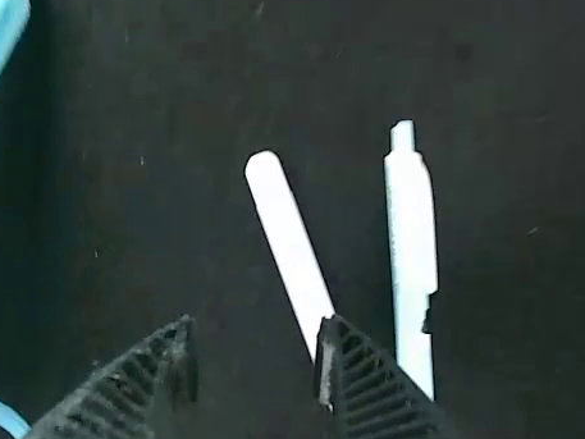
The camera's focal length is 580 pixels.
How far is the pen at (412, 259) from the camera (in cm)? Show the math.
Physical size ≈ 1.6 cm
Opposite edges: (391, 261), (436, 258)
Size in pixels = √((436 - 391)² + (261 - 258)²) = 45 px
Distance from the camera = focal length × physical size / size in pixels = 580 × 1.6 / 45 = 20.6 cm
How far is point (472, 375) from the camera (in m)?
0.210
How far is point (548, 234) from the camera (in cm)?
21.1
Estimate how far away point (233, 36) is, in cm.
20.4
